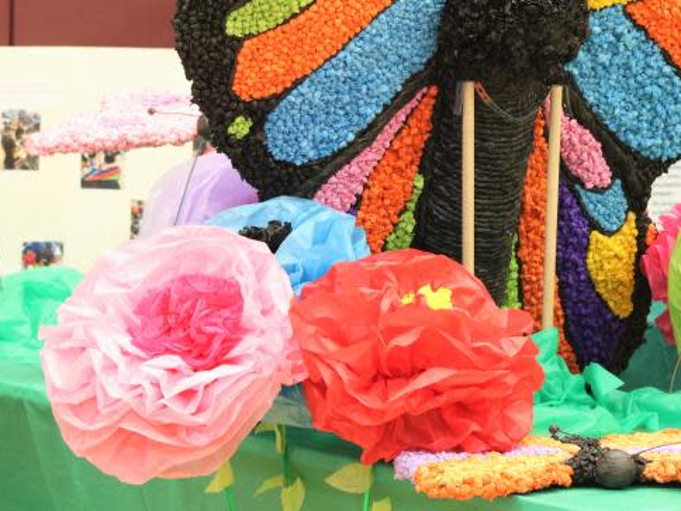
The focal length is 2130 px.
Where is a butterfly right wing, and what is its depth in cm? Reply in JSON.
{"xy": [321, 28], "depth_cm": 303.2}
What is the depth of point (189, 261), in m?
2.673
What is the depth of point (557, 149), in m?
3.242
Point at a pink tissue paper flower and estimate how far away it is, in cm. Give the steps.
Pixel: (170, 352)
Edge pixels: (75, 451), (266, 248)
Apparent span = √((266 − 75)² + (451 − 248)²) = 279 px
True span ≈ 34.1 cm
Depth = focal length × true span / apparent span = 2130 × 34.1 / 279 = 260.3 cm
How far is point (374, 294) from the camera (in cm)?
265.3
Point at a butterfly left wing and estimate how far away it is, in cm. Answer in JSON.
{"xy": [676, 75], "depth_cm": 333.5}
